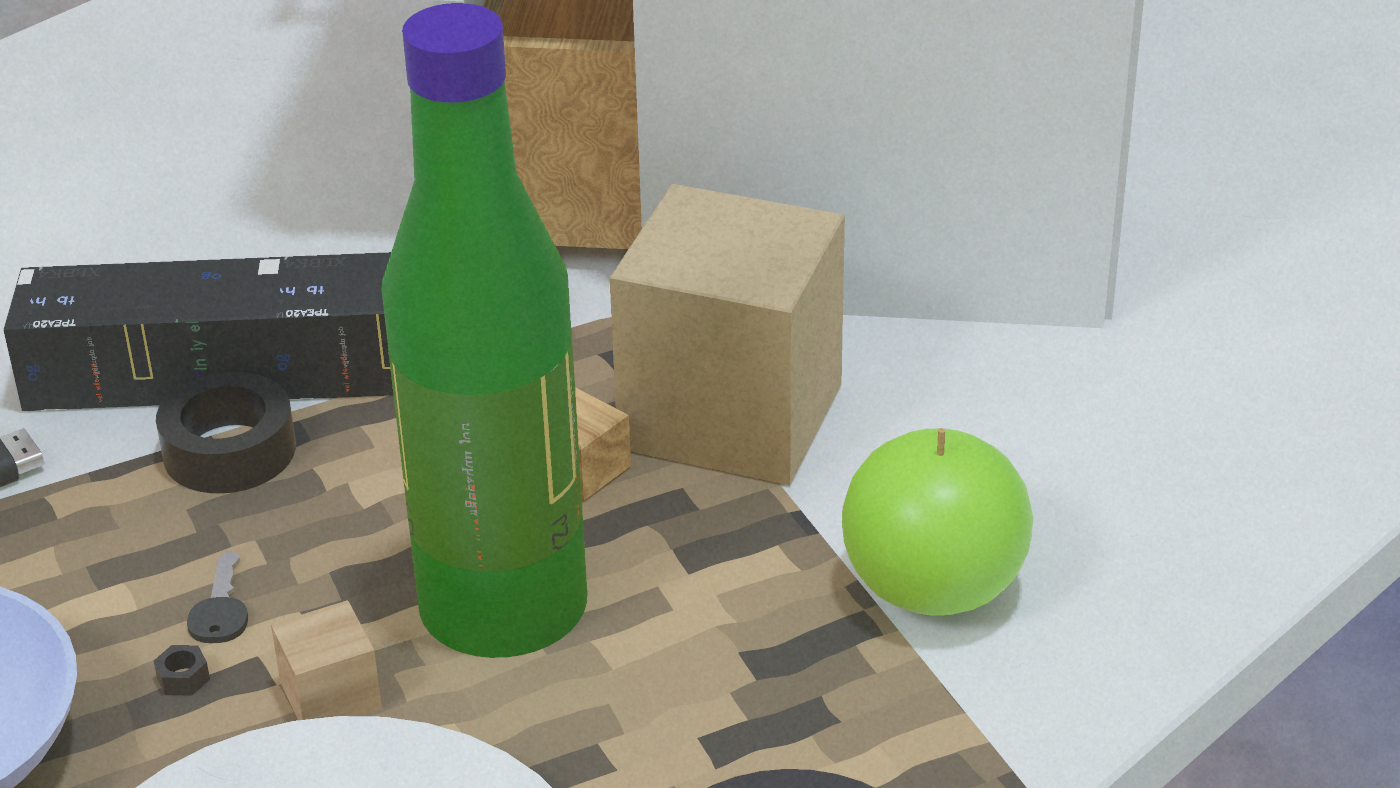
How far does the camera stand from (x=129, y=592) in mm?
913

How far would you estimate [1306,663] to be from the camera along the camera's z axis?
221.6cm

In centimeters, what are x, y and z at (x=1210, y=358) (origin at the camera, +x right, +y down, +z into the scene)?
(20.2, -1.4, 101.1)

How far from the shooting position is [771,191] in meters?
1.01

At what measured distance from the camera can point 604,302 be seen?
1.05m

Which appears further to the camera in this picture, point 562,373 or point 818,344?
point 818,344

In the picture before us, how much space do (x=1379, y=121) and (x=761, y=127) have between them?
32.4 cm

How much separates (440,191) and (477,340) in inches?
1.93

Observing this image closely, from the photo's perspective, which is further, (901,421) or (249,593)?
(901,421)

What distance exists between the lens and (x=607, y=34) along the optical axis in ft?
3.91

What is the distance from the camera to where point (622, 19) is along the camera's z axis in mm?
1202

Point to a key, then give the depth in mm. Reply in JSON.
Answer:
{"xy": [219, 608], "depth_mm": 902}

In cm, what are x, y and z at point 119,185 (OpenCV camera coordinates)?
(-25.6, -9.2, 112.6)

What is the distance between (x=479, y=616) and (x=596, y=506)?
0.09 m

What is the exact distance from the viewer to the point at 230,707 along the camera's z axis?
34.11 inches

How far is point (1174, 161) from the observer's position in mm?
1125

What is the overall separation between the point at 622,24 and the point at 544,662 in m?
0.41

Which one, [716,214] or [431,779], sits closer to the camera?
[431,779]
